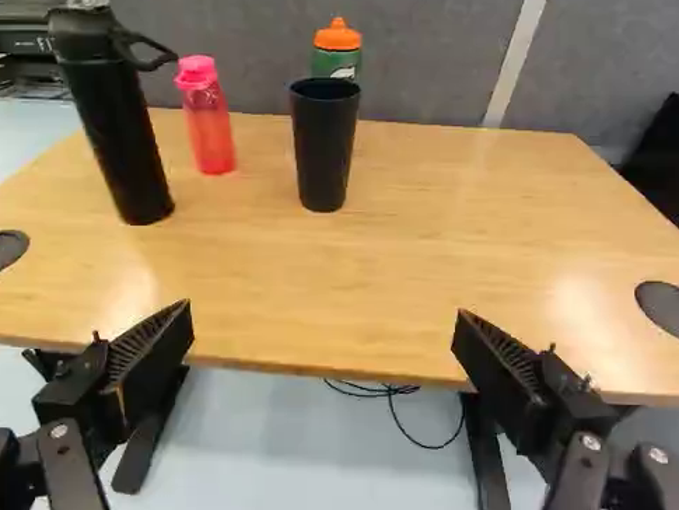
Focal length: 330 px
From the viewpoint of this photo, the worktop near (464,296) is 16 in away.
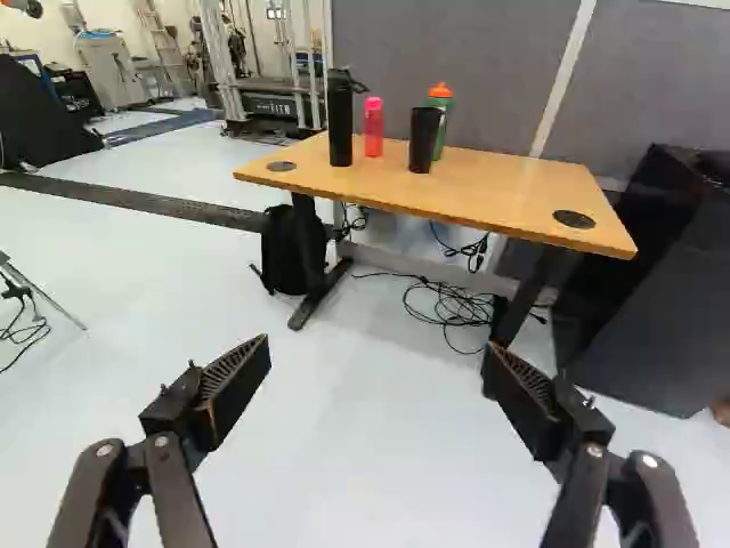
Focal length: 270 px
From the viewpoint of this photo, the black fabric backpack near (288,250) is 49 in away.
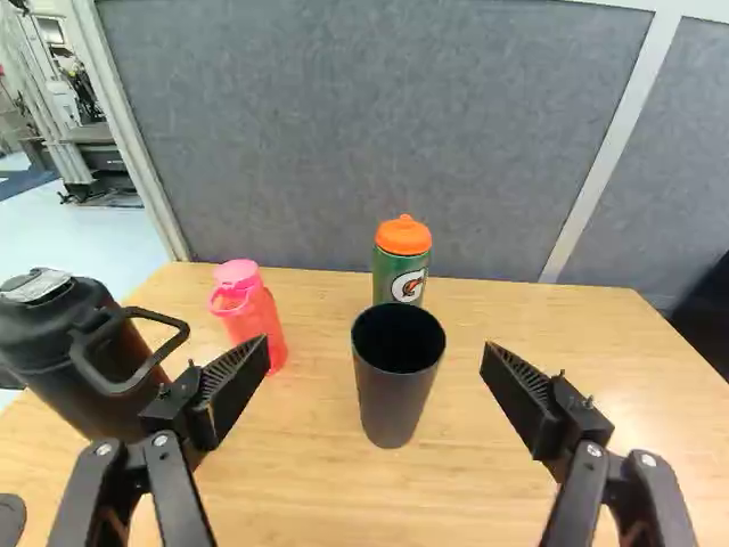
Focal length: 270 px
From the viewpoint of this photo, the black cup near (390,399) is 10 in away.
